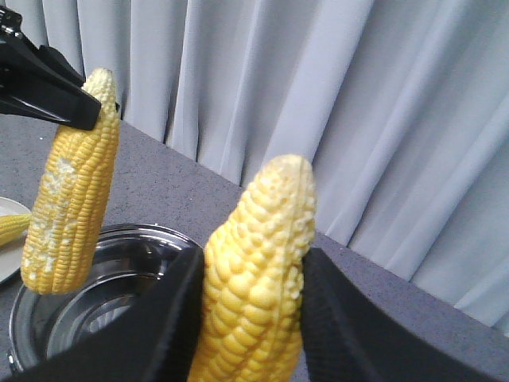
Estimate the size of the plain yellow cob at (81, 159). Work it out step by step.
Real size ≈ 17.7 cm
Endpoints: (48, 293), (104, 69)
Apparent size = √((104 − 48)² + (293 − 69)²) = 231 px
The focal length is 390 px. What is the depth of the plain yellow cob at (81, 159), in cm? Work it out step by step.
Depth = focal length × real size ÷ apparent size = 390 × 17.7 ÷ 231 = 29.9 cm
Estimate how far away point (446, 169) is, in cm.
60.6
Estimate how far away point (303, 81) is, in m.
0.646
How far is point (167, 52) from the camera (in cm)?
77.0
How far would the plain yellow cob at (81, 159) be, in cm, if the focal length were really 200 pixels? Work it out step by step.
Depth = focal length × real size ÷ apparent size = 200 × 17.7 ÷ 231 = 15.3 cm
